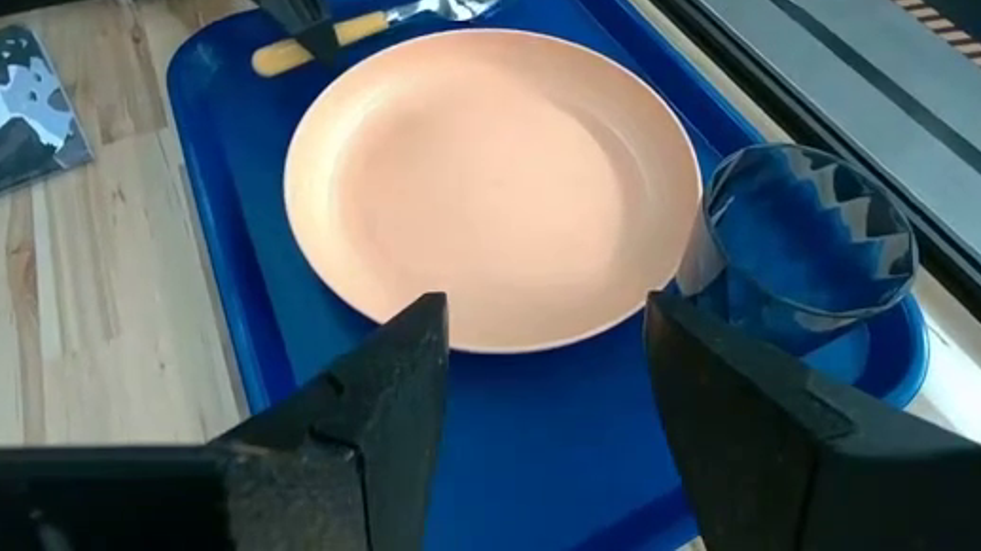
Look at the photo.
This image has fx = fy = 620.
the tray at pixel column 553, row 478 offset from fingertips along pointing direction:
14.0cm
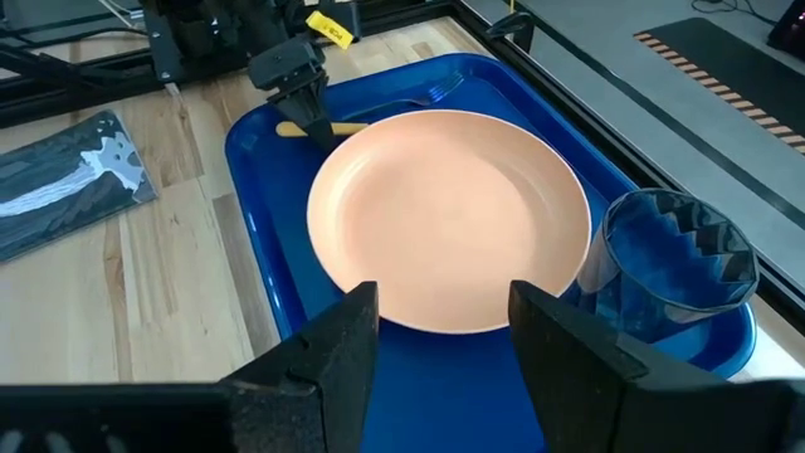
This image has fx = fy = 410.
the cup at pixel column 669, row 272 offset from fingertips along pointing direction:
16.1cm
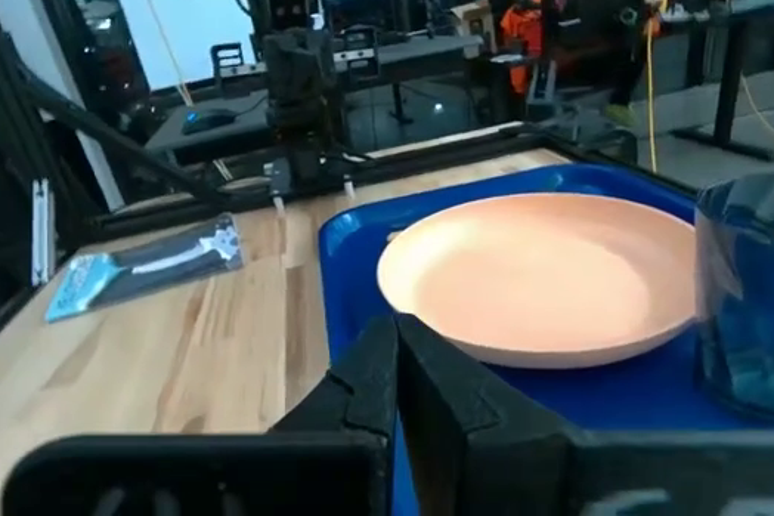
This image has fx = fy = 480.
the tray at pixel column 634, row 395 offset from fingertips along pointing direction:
14.0cm
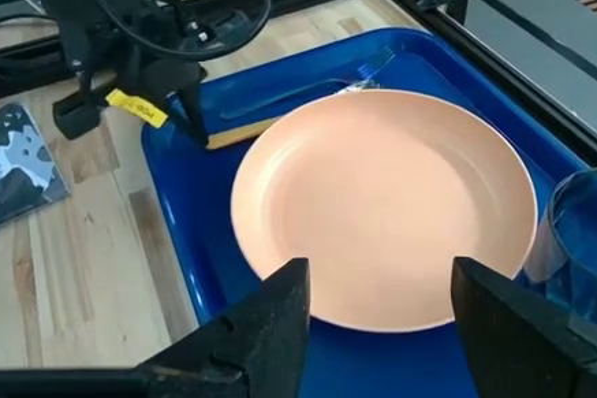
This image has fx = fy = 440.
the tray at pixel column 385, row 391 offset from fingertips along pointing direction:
14.2cm
